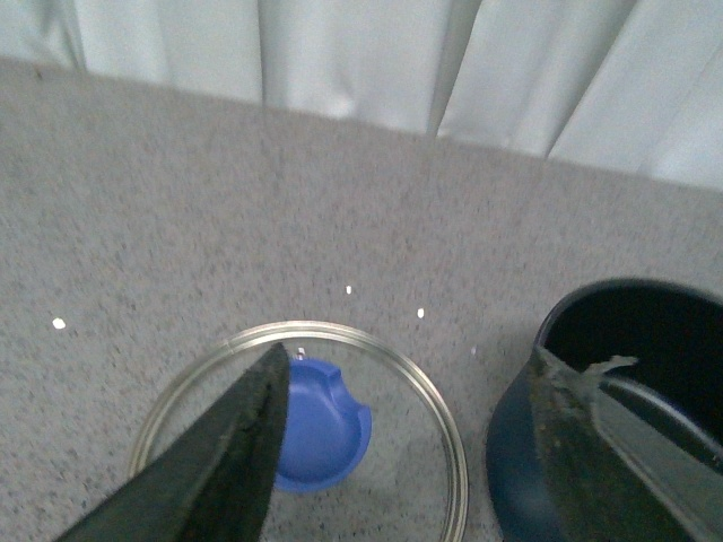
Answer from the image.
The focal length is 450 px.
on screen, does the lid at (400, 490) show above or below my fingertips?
Below.
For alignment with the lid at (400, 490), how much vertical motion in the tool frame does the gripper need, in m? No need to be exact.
Down by 0.14 meters.
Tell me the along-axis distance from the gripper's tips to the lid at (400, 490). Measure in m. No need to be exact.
About 0.06 meters.
